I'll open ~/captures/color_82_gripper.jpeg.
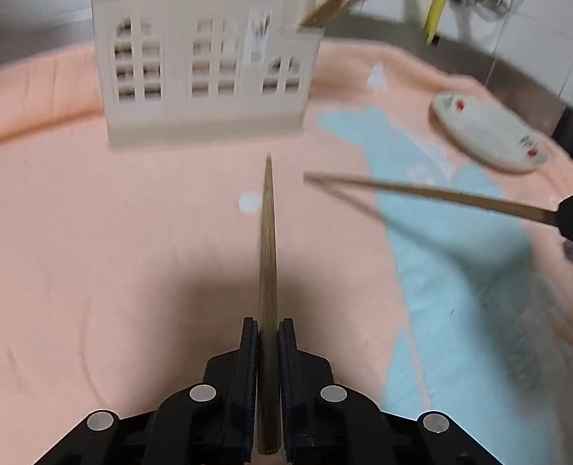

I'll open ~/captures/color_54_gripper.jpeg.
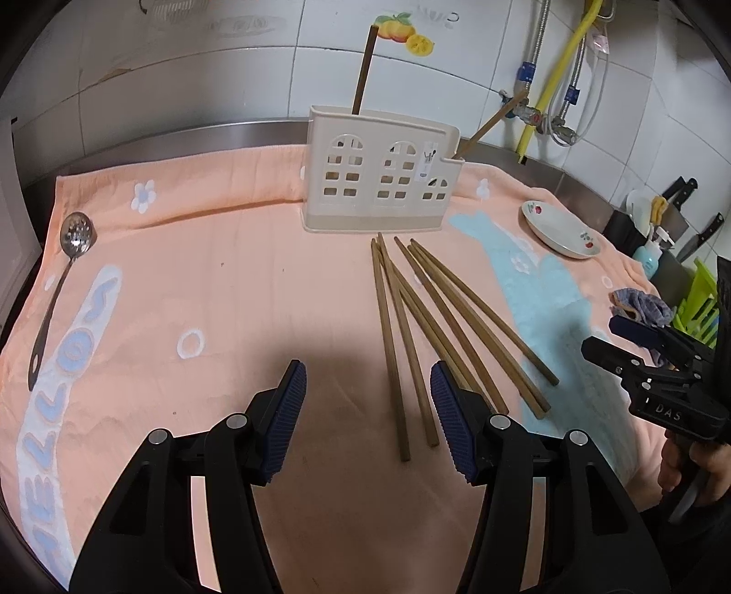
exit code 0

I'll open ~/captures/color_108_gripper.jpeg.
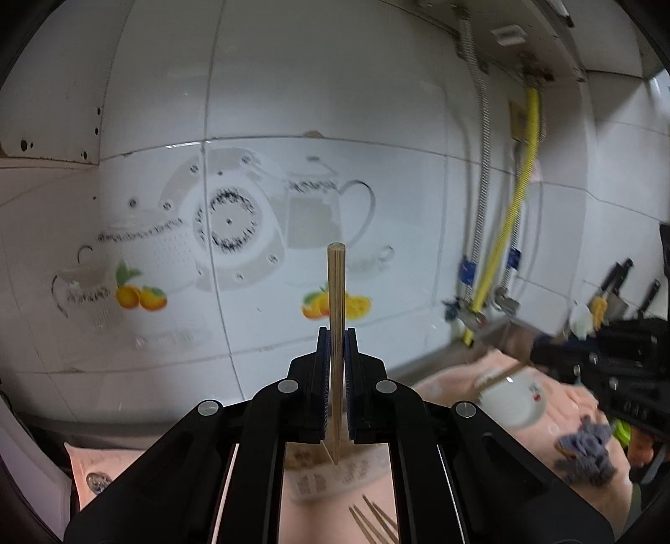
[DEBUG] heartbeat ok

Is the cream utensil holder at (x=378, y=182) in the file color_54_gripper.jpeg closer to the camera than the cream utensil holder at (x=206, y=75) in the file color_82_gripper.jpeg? no
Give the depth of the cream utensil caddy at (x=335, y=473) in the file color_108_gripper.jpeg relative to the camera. roughly 9.6 inches
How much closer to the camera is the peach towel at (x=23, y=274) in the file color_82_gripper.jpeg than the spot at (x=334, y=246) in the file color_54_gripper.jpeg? 5.8 inches
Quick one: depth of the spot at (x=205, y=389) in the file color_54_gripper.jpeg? roughly 6.6 inches
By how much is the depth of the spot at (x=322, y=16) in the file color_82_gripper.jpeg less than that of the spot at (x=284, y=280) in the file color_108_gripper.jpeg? 2.4 inches
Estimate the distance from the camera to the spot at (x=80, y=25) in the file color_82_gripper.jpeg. roughly 9.4 inches
